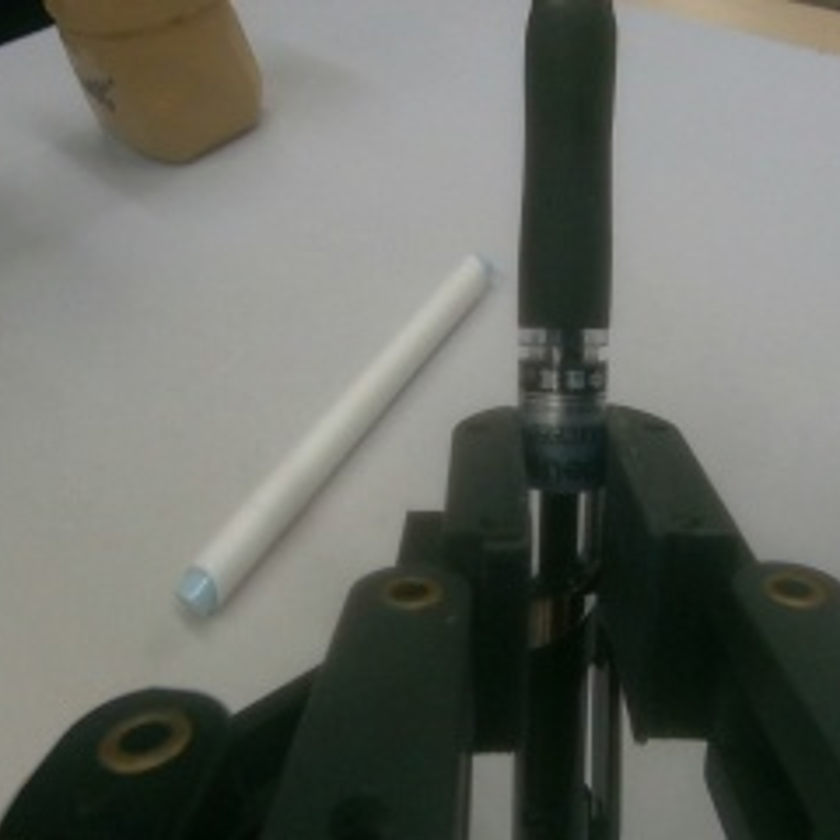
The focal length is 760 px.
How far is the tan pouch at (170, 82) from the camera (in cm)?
31.2
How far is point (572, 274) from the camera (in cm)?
8.2
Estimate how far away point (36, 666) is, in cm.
18.6
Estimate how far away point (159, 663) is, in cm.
18.4
